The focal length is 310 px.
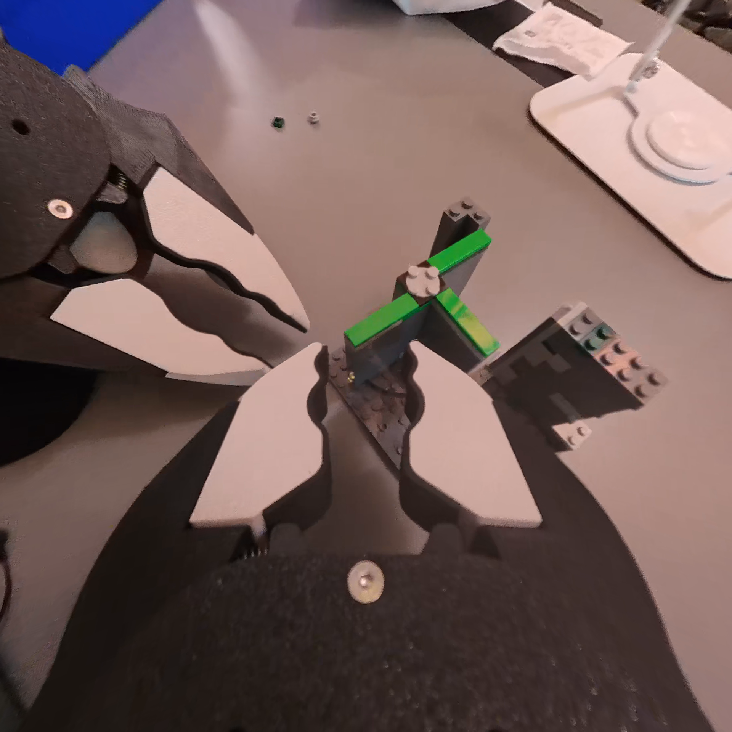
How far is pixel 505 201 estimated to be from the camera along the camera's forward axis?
0.243 m

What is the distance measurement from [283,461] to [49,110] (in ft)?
0.438

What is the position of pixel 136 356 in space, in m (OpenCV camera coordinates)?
(-0.092, -0.004, 0.123)

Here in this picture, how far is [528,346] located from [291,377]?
0.111m

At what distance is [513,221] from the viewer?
23.7 centimetres

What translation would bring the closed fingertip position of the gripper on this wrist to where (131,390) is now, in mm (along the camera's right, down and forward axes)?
(-142, 24, 41)

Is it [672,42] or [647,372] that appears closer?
[647,372]

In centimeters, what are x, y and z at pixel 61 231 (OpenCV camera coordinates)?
(-10.2, -4.5, 10.3)

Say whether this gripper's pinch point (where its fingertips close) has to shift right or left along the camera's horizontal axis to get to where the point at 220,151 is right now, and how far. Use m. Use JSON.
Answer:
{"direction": "left", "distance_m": 0.119}

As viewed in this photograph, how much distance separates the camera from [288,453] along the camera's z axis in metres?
0.076

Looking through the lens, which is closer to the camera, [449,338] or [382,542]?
[449,338]

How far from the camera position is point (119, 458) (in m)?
0.173

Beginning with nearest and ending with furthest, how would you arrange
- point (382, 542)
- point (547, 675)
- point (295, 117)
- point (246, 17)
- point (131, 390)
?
point (547, 675) → point (382, 542) → point (131, 390) → point (295, 117) → point (246, 17)

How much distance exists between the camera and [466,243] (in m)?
0.137

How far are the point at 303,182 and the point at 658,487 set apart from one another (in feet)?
1.029

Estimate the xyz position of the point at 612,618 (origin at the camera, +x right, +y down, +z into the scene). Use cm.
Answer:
(3.9, 4.0, 4.9)

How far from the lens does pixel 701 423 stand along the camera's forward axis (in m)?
0.191

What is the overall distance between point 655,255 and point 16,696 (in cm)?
45.0

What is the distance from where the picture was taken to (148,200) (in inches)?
4.65

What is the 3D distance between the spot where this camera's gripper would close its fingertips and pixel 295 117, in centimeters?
24.8

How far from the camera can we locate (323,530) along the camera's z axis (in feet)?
0.540

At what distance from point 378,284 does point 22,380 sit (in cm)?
21.0

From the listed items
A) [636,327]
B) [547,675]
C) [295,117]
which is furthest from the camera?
[295,117]

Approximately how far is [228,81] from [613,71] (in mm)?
362

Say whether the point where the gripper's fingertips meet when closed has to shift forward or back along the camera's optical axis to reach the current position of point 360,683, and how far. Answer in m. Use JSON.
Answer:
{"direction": "back", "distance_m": 0.104}

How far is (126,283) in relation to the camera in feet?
0.387
